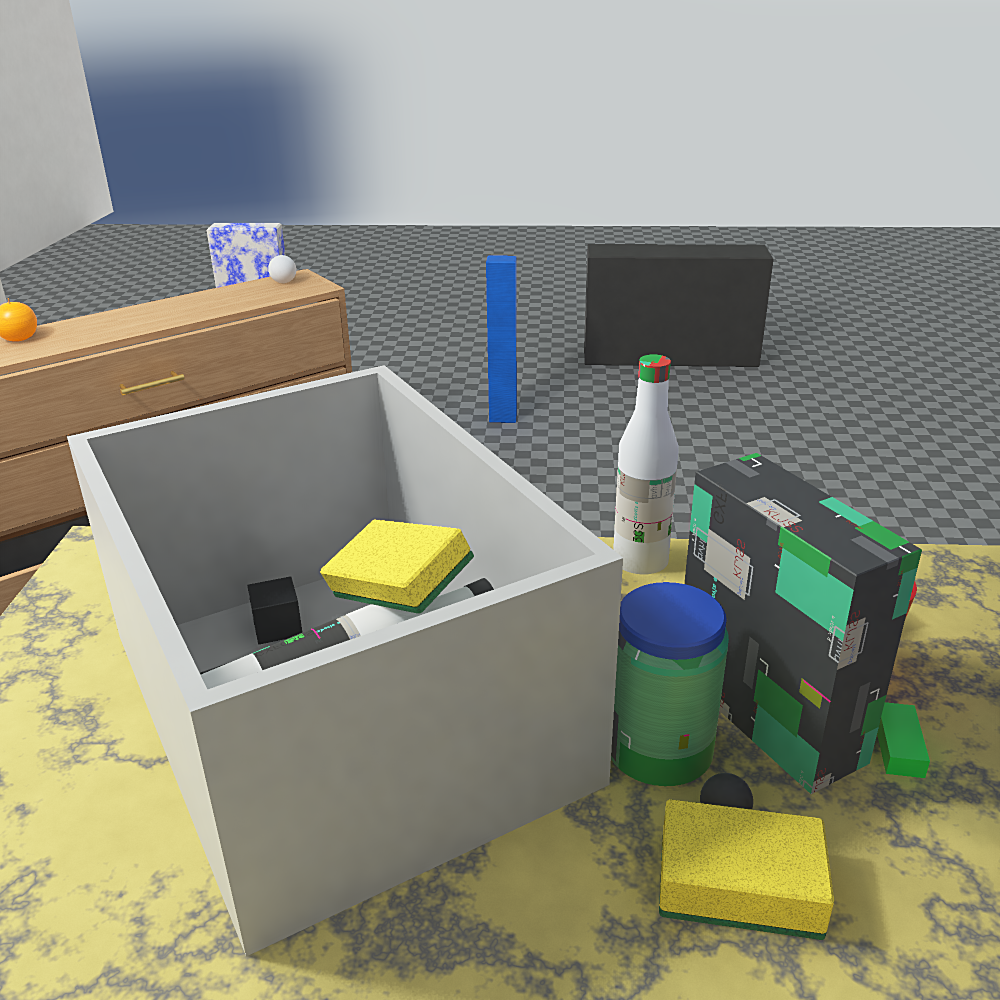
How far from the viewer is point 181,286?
4438 millimetres

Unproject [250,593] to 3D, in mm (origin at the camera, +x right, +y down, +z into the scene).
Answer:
(-240, 90, 950)

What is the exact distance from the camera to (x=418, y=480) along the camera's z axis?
94.8 cm

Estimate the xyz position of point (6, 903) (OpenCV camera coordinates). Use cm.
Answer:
(-35.3, 28.9, 70.7)

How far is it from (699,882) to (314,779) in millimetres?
268

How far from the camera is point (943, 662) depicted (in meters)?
0.920

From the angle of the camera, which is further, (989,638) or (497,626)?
(989,638)

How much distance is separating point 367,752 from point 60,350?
1377 mm

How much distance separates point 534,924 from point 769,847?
17.2 centimetres

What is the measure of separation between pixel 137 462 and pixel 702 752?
0.547m

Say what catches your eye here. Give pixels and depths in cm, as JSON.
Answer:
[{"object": "sponge", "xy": [398, 565], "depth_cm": 74.2}]

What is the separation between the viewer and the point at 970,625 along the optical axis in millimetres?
967

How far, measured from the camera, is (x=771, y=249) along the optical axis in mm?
4814

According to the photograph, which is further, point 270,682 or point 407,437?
point 407,437

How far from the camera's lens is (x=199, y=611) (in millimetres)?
984

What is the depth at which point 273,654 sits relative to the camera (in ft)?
2.375

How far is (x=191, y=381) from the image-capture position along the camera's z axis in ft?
6.217

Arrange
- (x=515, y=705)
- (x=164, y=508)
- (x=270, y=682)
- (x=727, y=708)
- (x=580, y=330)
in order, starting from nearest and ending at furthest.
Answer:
1. (x=270, y=682)
2. (x=515, y=705)
3. (x=727, y=708)
4. (x=164, y=508)
5. (x=580, y=330)
